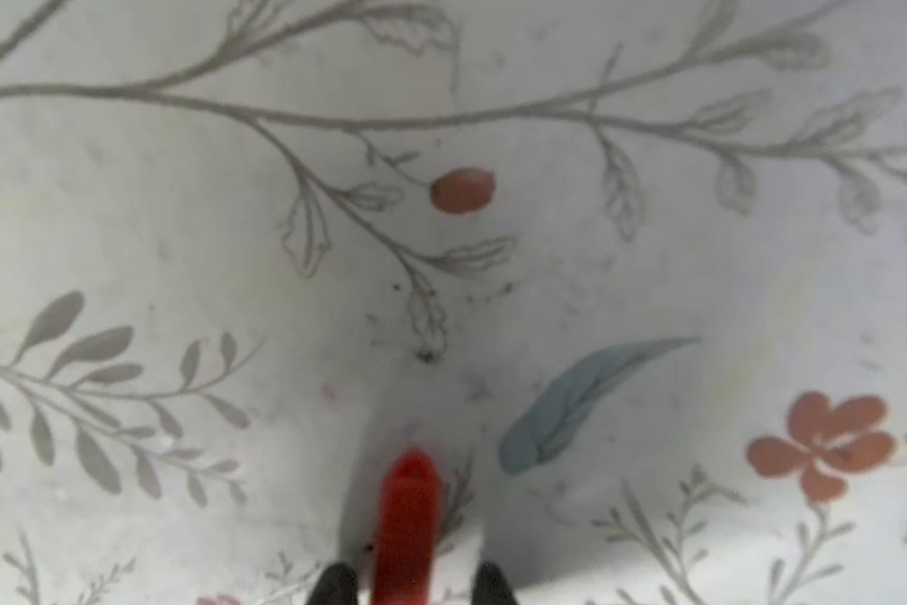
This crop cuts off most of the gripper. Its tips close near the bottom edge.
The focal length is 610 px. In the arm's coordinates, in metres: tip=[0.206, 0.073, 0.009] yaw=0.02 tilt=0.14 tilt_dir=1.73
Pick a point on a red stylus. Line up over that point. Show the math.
Red stylus: at (411, 498)
Where the gripper would land: (421, 599)
Gap right in the image ≈ -0.002 m
Gap up in the image ≈ 0.018 m
Image right, in the arm's axes = (cos(yaw), sin(yaw)) = (cos(0.02), sin(0.02)) = (1.000, 0.020)
Image up, in the arm's axes = (-sin(yaw), cos(yaw)) = (-0.020, 1.000)
Move = gap right × image right + gap up × image up = -0.002 × (1.000, 0.020) + 0.018 × (-0.020, 1.000) = (-0.002, 0.018) m
New position = tip + move = (0.206, 0.073) + (-0.002, 0.018) = (0.204, 0.091) m
Distance to move = √((-0.002)² + 0.018²) = 0.018 m
Lined up before moving (within 0.02 m)? 0.018 < 0.02, so yes
